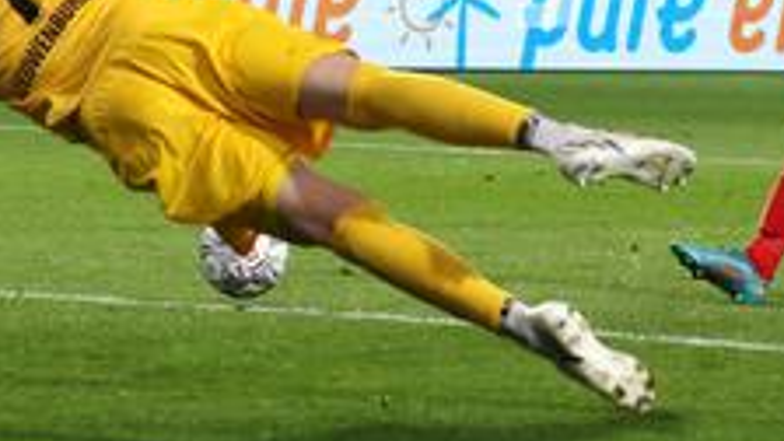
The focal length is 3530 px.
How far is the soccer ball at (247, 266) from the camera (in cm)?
1121.1
